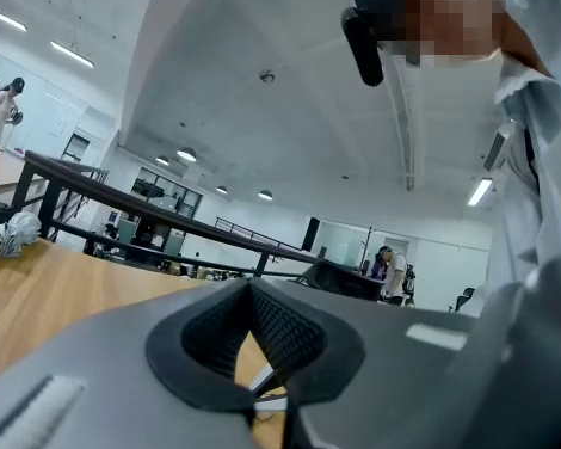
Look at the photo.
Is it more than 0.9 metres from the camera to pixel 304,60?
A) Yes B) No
A
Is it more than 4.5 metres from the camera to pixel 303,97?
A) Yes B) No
B
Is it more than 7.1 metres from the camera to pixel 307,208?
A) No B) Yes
A
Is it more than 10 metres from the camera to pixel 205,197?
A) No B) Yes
A
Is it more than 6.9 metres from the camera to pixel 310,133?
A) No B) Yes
A
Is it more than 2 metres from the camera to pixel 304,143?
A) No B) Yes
B
